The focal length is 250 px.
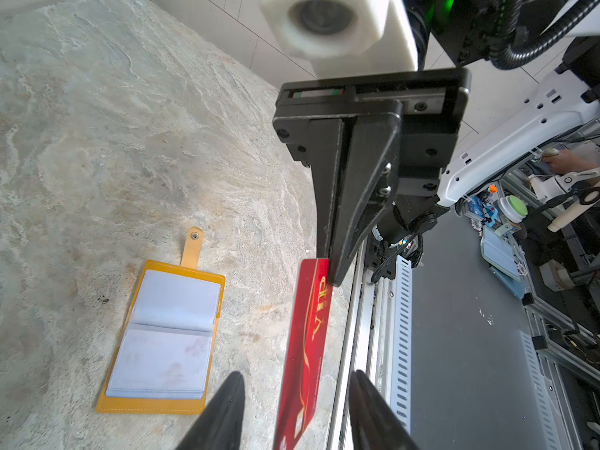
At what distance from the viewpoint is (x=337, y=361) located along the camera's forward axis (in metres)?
0.379

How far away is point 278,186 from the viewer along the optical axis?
506mm

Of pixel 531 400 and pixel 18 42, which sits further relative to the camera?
pixel 531 400

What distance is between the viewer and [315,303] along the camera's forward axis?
11.0 centimetres

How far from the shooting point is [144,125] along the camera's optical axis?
0.435 metres

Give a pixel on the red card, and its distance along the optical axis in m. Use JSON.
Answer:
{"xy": [304, 342], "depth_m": 0.103}

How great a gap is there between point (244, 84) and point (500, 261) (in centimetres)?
81.6

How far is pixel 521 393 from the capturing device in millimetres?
517

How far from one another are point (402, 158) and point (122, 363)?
327 millimetres

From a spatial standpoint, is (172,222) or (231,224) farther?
(231,224)

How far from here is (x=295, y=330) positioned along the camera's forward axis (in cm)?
10.4

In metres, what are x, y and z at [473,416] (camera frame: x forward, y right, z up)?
(0.434, 0.309, -0.319)

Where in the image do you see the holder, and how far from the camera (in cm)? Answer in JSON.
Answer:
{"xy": [167, 335], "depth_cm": 29.1}

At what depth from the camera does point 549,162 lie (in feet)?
3.962

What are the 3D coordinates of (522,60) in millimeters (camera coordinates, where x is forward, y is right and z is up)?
(174, 146, 100)

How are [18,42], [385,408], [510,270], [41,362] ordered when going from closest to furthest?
[385,408] → [41,362] → [18,42] → [510,270]

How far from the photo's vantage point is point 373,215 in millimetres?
159

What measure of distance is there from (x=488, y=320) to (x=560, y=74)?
1.579 feet

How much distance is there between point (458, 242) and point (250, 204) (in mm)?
581
